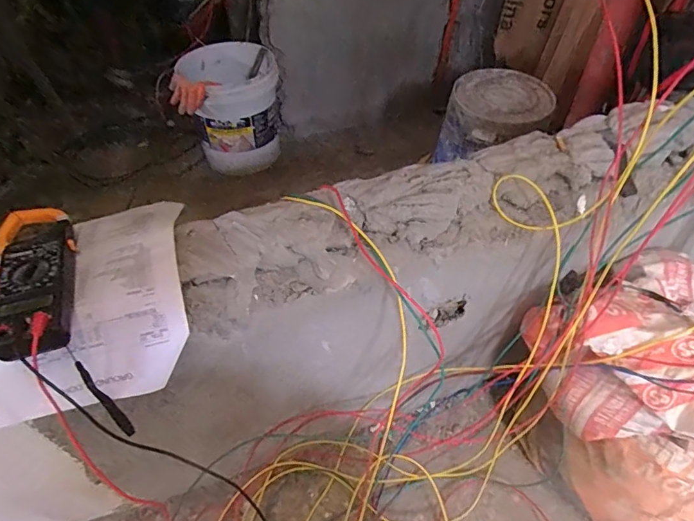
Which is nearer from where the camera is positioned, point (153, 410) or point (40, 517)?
point (153, 410)

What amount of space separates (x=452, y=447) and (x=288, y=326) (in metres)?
0.45

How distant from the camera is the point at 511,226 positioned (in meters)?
0.66

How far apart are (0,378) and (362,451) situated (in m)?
0.63

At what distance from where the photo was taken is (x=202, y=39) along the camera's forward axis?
1.36 m

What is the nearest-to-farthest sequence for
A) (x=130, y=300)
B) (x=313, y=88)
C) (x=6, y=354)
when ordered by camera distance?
1. (x=6, y=354)
2. (x=130, y=300)
3. (x=313, y=88)

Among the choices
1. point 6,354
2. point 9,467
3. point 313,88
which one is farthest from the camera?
point 313,88

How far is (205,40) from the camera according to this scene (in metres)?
1.36

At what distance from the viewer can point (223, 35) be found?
1399 millimetres

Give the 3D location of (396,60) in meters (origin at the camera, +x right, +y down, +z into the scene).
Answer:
(0.166, -0.683, 1.589)

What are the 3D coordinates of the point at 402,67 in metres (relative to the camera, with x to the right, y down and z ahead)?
(0.190, -0.665, 1.610)

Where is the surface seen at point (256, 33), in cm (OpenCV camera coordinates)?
(-27.8, -69.1, 140.1)

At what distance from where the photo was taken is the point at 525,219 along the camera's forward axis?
666 mm

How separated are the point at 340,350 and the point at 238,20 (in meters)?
1.13

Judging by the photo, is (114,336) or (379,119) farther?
(379,119)

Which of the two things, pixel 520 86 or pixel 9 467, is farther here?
pixel 520 86

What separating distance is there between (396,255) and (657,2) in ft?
4.00

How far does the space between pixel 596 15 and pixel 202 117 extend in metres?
1.18

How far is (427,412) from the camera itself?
3.075ft

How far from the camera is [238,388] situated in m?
0.69

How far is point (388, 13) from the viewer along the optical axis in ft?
4.86

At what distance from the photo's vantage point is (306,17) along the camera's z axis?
140.1cm

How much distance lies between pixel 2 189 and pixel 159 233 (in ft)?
4.66
